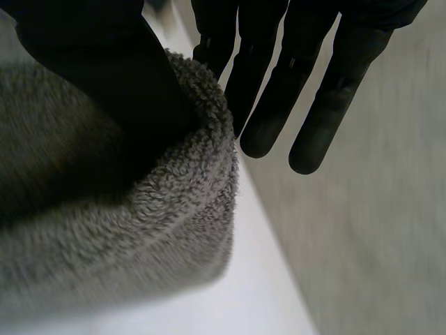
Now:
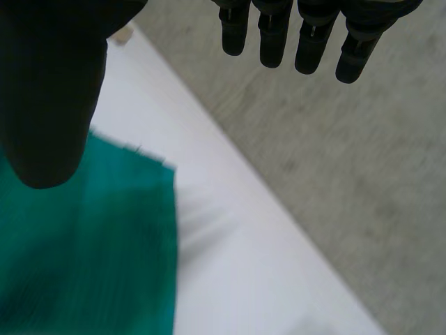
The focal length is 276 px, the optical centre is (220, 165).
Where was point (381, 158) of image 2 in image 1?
[376, 215]
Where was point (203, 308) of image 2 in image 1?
[207, 322]
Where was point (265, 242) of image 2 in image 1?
[257, 265]
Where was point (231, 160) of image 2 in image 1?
[239, 176]
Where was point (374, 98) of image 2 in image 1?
[386, 158]
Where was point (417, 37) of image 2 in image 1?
[439, 117]
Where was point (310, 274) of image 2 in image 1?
[286, 304]
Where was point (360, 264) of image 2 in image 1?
[330, 304]
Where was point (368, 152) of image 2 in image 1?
[367, 206]
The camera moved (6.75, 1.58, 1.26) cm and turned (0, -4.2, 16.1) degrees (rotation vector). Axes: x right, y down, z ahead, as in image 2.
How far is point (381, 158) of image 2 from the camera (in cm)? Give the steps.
Same point in image 1: (376, 215)
Lens distortion: small
Corrected for the turn = (376, 215) rotated by (0, 4.2, -16.1) degrees = (412, 167)
Disparity in x = 412 − 381 = 31 px
Pixels from centre = 412 − 220 = 192 px
Depth = (focal length × move right − pixels from centre × move ahead) ÷ disparity = (276 × 6.75 − 192 × 1.26) ÷ 31 = (1863 − 241.92) ÷ 31 = 1621.08 ÷ 31 = 52.3 cm
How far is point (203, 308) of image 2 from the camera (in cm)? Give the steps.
Same point in image 1: (207, 322)
Lens distortion: small
Corrected for the turn = (207, 322) rotated by (0, 4.2, -16.1) degrees = (271, 317)
Disparity in x = 271 − 203 = 68 px
Pixels from centre = 271 − 220 = 51 px
Depth = (focal length × move right − pixels from centre × move ahead) ÷ disparity = (276 × 6.75 − 51 × 1.26) ÷ 68 = (1863 − 64.26) ÷ 68 = 1798.74 ÷ 68 = 26.5 cm
